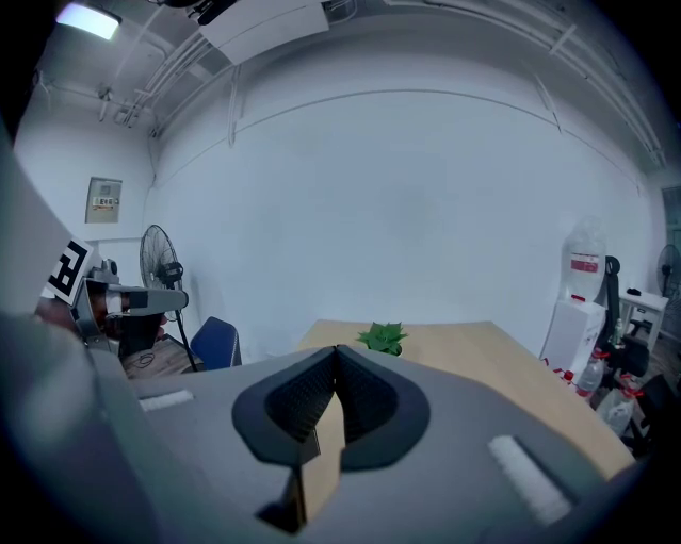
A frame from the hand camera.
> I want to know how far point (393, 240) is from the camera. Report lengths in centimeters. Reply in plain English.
Along the camera's viewing axis, point (393, 240) is 80.1 centimeters out.
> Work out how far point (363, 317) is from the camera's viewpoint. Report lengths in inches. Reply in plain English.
From where the picture was taken, point (363, 317) is about 35.2 inches away.
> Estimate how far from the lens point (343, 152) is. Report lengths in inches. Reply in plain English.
The camera is separated from point (343, 152) by 31.0 inches.
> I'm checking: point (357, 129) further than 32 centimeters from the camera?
Yep
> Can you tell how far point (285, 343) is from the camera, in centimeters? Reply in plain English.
The depth of point (285, 343) is 104.5 centimeters.
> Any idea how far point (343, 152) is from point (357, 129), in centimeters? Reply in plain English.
Straight-line distance, point (343, 152) to point (357, 129): 17.6 centimeters.
